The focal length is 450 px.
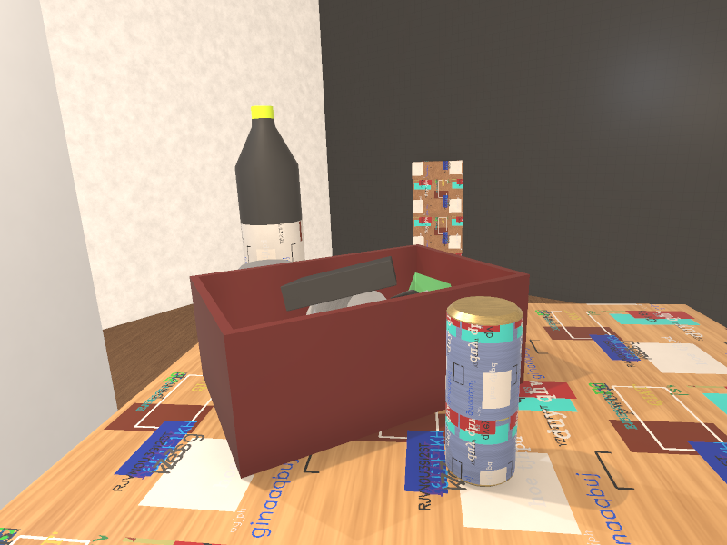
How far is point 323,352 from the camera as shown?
0.366 m

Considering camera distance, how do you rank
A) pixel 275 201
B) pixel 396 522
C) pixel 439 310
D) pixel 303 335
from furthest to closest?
pixel 275 201 → pixel 439 310 → pixel 303 335 → pixel 396 522

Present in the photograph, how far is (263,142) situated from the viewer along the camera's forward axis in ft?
1.986

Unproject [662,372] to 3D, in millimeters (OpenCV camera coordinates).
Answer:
(327, 110, 496)

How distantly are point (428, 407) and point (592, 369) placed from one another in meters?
0.212

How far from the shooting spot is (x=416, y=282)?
501 millimetres

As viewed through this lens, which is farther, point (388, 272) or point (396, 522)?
point (388, 272)

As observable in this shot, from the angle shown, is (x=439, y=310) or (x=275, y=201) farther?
(x=275, y=201)

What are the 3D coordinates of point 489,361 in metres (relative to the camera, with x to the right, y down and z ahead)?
(0.085, 0.060, 0.307)

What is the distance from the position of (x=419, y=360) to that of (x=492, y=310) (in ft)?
0.387

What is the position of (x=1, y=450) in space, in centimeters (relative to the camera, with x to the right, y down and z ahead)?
(-52.1, 25.6, 65.3)

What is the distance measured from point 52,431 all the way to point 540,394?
29.79 inches

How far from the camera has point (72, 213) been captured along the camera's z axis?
78.7 cm

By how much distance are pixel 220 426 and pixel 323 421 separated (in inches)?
4.44

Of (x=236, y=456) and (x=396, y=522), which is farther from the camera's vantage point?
(x=236, y=456)

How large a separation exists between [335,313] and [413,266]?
0.913 ft

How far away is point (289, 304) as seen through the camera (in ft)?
1.429

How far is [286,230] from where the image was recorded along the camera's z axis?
24.68 inches

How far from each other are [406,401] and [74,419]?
67.4 cm

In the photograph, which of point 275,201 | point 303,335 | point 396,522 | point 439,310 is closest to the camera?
point 396,522

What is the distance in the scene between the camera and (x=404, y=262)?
61.5 centimetres

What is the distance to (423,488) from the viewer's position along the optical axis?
0.338 m

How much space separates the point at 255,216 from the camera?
0.615 metres
